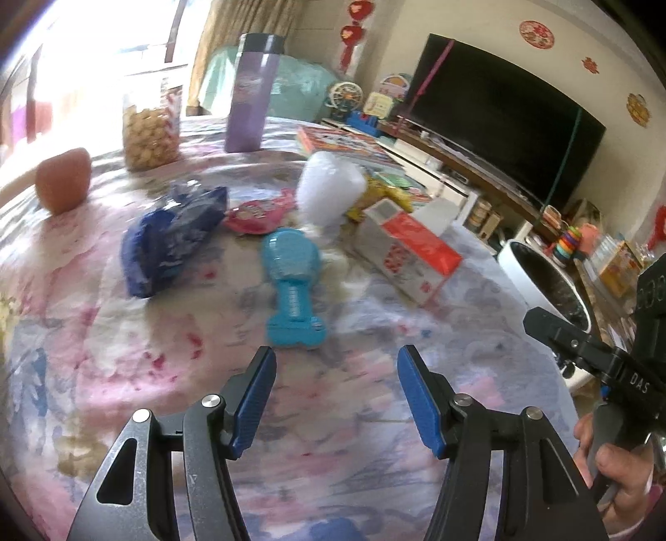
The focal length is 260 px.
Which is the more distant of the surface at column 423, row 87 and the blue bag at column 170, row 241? The surface at column 423, row 87.
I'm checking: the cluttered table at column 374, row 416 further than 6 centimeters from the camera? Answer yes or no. Yes.
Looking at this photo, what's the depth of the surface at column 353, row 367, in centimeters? 15.6 centimeters.
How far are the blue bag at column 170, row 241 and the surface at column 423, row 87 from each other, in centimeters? 159.2 centimeters.
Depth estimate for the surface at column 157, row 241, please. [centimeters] 12.1 centimeters.
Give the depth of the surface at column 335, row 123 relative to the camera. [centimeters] 149.2 centimeters.
